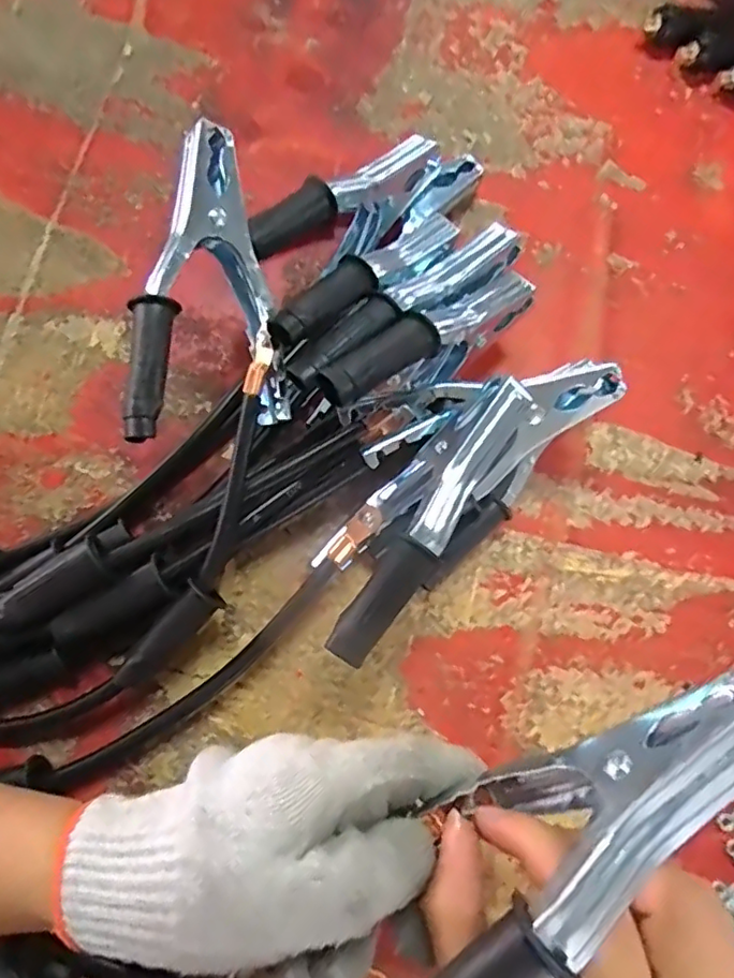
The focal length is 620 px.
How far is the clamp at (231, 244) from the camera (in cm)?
29.2
